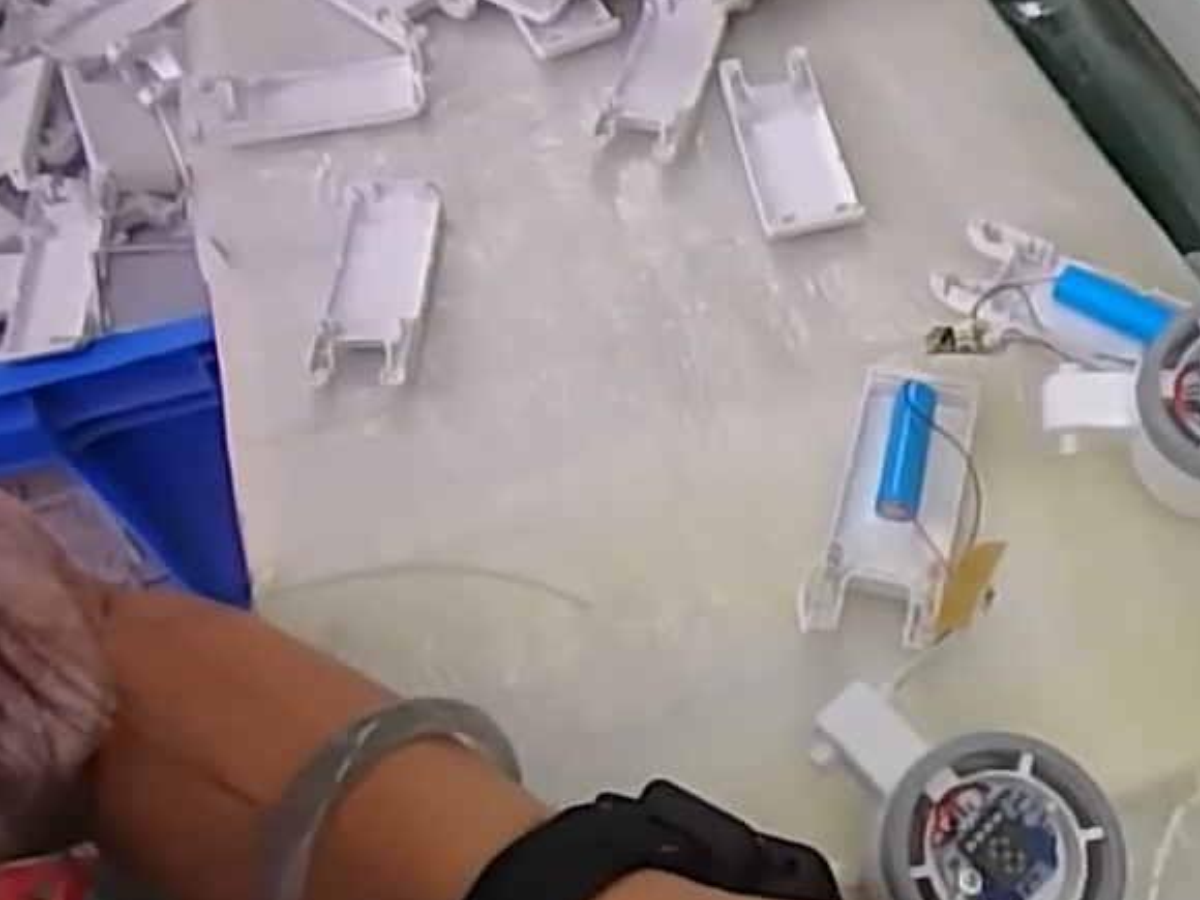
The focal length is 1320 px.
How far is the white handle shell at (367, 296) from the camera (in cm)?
52.4
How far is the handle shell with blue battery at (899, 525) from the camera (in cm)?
43.2
